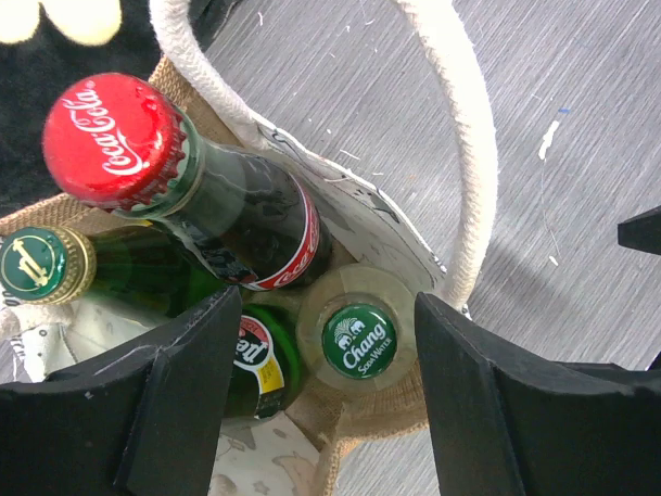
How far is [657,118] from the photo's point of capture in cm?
31.7

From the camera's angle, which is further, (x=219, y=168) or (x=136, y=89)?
(x=219, y=168)

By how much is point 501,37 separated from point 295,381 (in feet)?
0.993

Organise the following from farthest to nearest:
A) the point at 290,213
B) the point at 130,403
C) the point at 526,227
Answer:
the point at 526,227, the point at 290,213, the point at 130,403

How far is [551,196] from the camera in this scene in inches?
12.46

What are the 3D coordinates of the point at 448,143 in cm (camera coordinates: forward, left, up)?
(32.6, -9.1, 8.0)

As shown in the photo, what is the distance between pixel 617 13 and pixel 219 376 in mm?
395

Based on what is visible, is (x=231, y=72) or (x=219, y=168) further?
(x=231, y=72)

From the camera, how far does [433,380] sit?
0.398 feet

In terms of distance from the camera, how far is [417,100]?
33.1 centimetres

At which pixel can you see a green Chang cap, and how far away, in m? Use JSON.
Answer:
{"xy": [357, 339], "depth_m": 0.151}

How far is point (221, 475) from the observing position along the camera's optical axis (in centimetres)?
19.0

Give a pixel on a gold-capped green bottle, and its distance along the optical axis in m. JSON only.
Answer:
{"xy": [34, 265], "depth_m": 0.140}

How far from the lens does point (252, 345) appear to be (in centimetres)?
19.5

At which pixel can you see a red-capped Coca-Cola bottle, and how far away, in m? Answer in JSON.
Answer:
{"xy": [115, 140], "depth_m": 0.081}

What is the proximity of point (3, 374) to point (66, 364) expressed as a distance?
0.202 meters

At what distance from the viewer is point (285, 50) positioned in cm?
34.3

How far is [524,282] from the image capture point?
0.311 m

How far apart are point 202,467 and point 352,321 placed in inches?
2.64

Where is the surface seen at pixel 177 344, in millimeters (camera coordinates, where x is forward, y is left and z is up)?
(93, 34, -21)
